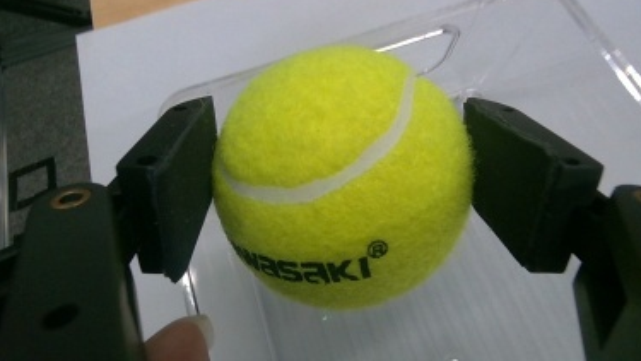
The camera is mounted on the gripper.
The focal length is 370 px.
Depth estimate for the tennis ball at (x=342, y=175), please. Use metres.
0.06 metres.
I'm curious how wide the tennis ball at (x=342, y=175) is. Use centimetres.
5 centimetres.
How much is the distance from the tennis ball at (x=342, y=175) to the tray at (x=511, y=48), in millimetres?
197 millimetres.
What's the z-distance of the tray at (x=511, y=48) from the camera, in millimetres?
214 millimetres.
